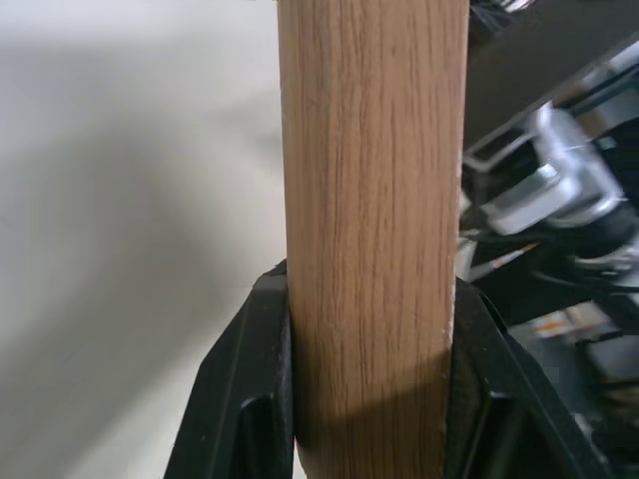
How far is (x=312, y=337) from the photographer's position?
69mm

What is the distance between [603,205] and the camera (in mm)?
214

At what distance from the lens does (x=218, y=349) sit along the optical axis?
0.213 ft

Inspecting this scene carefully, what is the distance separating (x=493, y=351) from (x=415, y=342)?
12 mm

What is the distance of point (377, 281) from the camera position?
6.6 centimetres

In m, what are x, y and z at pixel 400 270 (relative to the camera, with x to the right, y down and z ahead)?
(0.013, 0.004, 0.065)

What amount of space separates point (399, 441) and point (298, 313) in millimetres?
29

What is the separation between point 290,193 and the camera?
71 millimetres

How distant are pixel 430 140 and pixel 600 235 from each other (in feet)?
0.740

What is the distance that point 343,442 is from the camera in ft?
0.234

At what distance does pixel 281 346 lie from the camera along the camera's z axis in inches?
2.55

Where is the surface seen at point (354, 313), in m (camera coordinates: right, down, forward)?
(0.006, 0.012, 0.066)

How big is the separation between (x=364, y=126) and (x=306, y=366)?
0.043 meters

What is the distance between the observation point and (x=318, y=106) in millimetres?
65

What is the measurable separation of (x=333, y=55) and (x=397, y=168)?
0.021 metres

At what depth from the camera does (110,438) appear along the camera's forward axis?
0.150 metres

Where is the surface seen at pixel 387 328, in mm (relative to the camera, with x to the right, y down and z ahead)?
(11, 14, 66)

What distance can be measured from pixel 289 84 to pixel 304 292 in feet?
0.120
